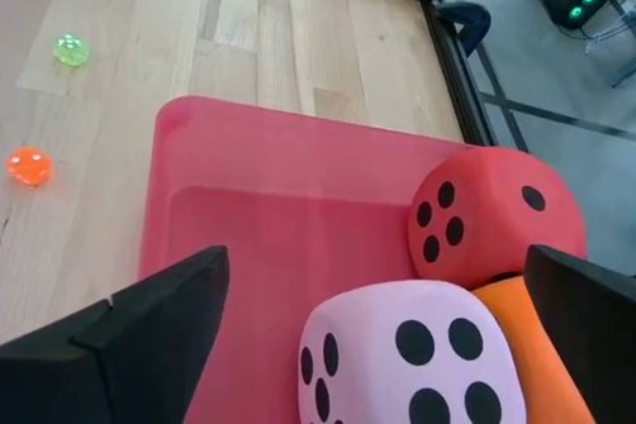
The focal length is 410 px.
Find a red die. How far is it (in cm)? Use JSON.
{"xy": [490, 222], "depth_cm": 23.0}
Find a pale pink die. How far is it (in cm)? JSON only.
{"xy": [409, 356], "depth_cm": 16.1}
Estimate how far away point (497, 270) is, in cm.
22.9
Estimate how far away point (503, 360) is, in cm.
17.7
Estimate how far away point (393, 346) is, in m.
0.161
